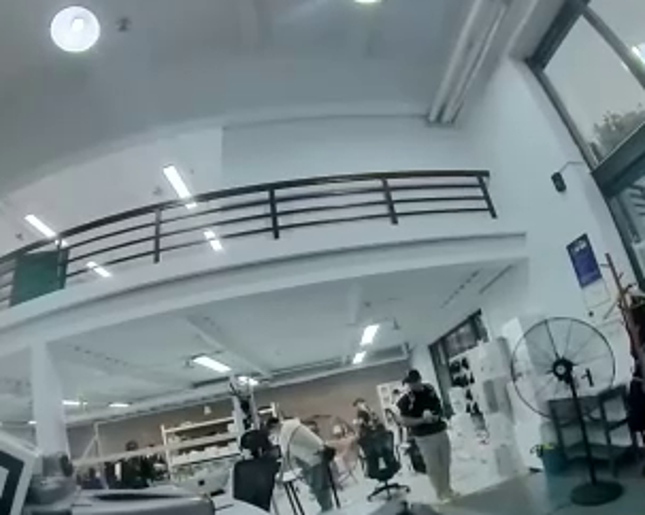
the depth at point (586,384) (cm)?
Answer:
218 cm
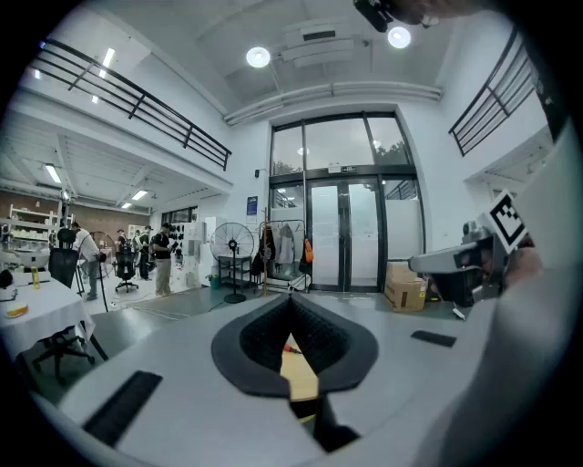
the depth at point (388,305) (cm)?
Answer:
187 cm
